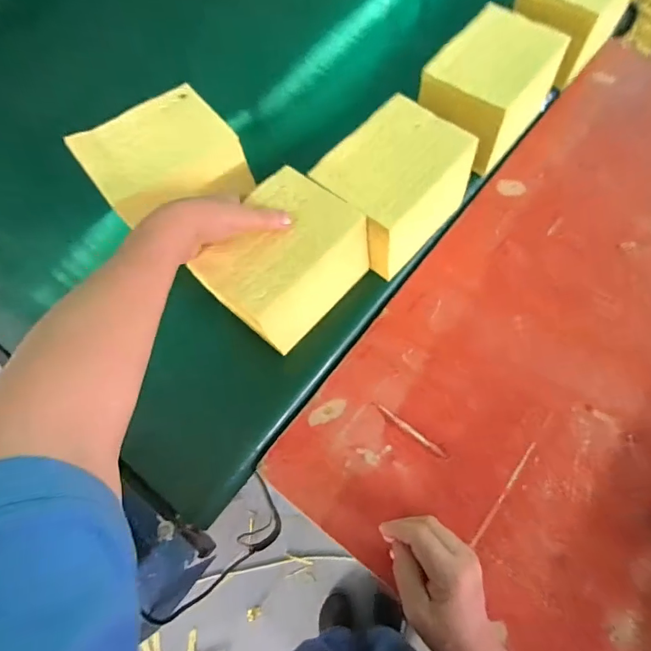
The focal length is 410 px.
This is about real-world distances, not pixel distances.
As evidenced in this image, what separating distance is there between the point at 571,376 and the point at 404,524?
27.2 centimetres

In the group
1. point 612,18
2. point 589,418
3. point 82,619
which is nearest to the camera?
point 82,619

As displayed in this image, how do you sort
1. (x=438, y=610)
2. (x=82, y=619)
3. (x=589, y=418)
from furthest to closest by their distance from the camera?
(x=589, y=418)
(x=438, y=610)
(x=82, y=619)

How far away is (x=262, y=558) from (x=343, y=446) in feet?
2.966

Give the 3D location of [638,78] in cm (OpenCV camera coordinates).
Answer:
(50.9, -39.9, 68.2)

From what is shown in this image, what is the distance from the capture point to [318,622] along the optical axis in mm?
1079

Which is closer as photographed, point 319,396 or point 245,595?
point 319,396

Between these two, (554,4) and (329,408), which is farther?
(554,4)

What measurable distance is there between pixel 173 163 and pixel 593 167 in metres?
0.580

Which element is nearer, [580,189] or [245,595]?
[580,189]

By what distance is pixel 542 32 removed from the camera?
524mm

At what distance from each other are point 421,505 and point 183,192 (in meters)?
0.445

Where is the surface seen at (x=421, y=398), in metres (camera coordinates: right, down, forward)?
(0.111, 0.085, 0.472)

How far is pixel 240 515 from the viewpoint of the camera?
1181mm

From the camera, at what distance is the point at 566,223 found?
567mm

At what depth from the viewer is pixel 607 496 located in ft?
1.391

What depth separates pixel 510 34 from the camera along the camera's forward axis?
1.732ft

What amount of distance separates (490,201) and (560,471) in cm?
36.3

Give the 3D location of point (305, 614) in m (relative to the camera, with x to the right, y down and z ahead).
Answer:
(-0.054, 0.791, 1.090)

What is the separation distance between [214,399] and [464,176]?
1.359ft

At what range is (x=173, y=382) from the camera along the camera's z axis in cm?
47.8

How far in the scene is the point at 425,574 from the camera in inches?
13.66

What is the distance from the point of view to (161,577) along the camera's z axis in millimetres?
385
